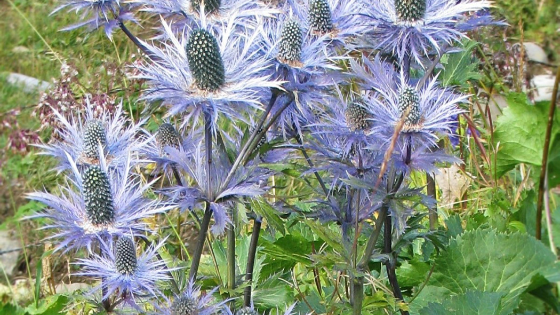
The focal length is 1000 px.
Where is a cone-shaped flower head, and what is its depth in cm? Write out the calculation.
Position in the image: (98, 206)
Endpoints: (30, 217), (172, 205)
Size in the image = √((172 - 30)² + (217 - 205)²) = 143 px
Actual size ≈ 9.1 cm
Distance = focal length · actual size / size in the image = 1000 · 9.1 / 143 = 63.6 cm
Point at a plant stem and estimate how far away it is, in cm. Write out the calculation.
Position in the image: (250, 261)
Endpoints: (245, 306), (257, 217)
Size in the image = √((257 - 245)² + (306 - 217)²) = 90 px
Actual size ≈ 6.3 cm
Distance = focal length · actual size / size in the image = 1000 · 6.3 / 90 = 70.0 cm
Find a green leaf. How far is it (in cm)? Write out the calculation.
Position in the image: (460, 67)
Endpoints: (447, 86), (476, 42)
Size in the image = √((476 - 447)² + (86 - 42)²) = 53 px
Actual size ≈ 3.8 cm
Distance = focal length · actual size / size in the image = 1000 · 3.8 / 53 = 71.7 cm
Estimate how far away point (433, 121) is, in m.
0.616
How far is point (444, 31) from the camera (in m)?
0.645
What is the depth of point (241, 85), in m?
0.616
